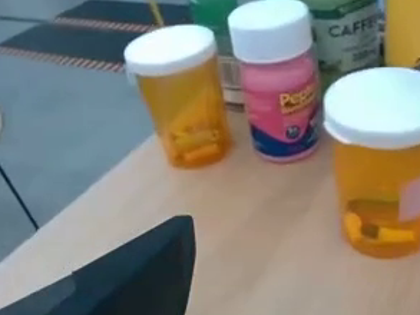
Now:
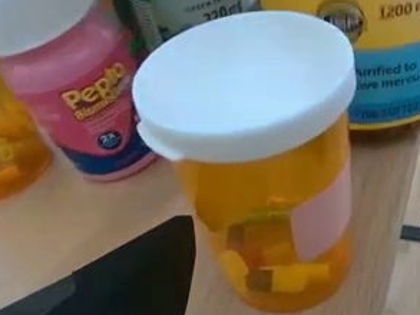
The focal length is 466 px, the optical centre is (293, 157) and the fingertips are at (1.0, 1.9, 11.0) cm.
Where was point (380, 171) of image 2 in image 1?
out of view
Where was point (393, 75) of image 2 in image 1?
out of view
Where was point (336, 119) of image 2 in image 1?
out of view
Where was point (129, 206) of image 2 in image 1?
[292, 182]
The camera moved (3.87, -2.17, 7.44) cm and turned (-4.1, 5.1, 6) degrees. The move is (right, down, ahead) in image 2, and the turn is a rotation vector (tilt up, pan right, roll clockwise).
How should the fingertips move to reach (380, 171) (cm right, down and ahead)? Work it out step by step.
Same point in image 1: out of view, so can't triangulate
Estimated depth: about 15.8 cm
Right of the camera = (x - centre x) * depth / focal length = (380 - 293) * 15.8 / 466 = 2.9 cm
Down from the camera = (y - centre y) * depth / focal length = (171 - 157) * 15.8 / 466 = 0.5 cm
From the fingertips = (right, down, depth) - fingertips = (2.9, 0.5, 15.8) - (1.0, 1.9, 11.0) = (1.9, -1.4, 4.8) cm
Between the fingers? no
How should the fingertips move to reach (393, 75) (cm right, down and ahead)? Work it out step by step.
Same point in image 1: out of view, so can't triangulate
Estimated depth: about 14.6 cm
Right of the camera = (x - centre x) * depth / focal length = (393 - 293) * 14.6 / 466 = 3.1 cm
Down from the camera = (y - centre y) * depth / focal length = (75 - 157) * 14.6 / 466 = -2.6 cm
From the fingertips = (right, down, depth) - fingertips = (3.1, -2.6, 14.6) - (1.0, 1.9, 11.0) = (2.1, -4.5, 3.6) cm
Between the fingers? no
